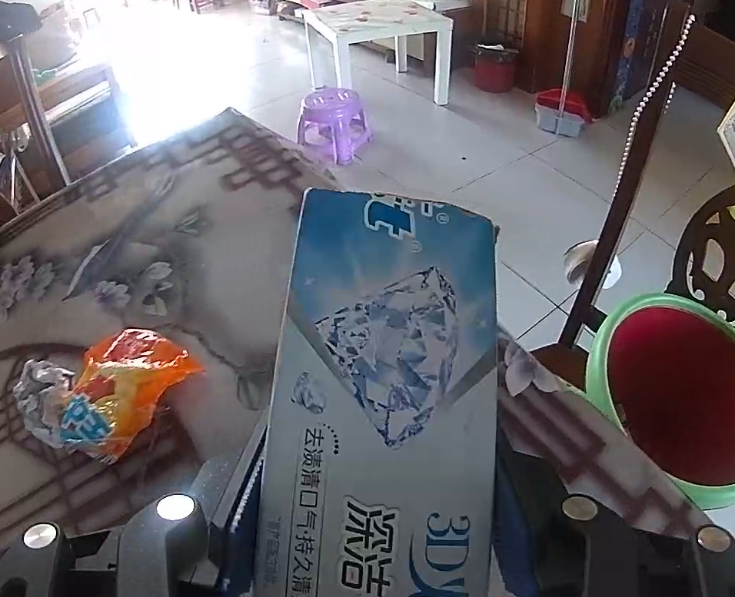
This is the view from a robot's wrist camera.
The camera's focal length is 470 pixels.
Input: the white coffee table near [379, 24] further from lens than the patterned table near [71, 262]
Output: yes
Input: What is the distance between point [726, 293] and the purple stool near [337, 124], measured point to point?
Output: I'd say 153 cm.
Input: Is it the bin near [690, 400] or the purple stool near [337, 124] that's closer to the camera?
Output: Going with the bin.
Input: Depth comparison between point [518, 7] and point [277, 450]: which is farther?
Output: Probably point [518, 7].
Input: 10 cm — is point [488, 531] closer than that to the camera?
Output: yes
